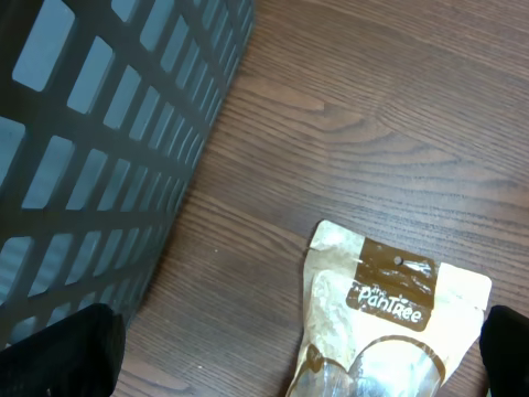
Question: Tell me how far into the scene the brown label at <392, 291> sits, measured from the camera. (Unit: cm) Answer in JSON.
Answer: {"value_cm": 30.1}

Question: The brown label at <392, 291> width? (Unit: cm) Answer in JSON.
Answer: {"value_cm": 6.8}

